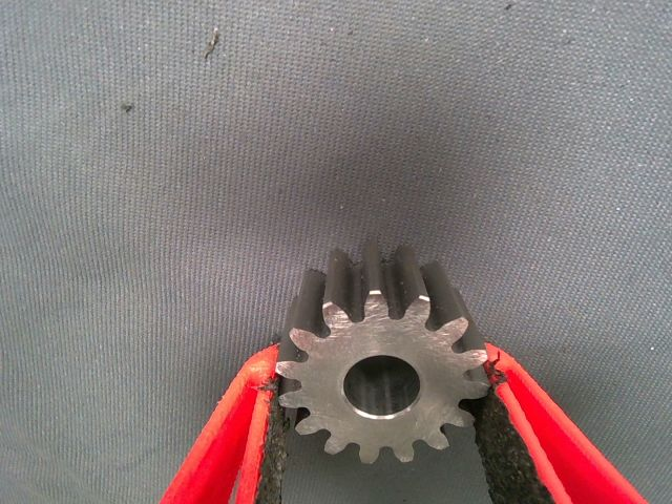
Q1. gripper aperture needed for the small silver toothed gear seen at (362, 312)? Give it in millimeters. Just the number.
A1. 38

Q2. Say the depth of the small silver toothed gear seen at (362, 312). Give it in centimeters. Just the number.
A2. 7.3

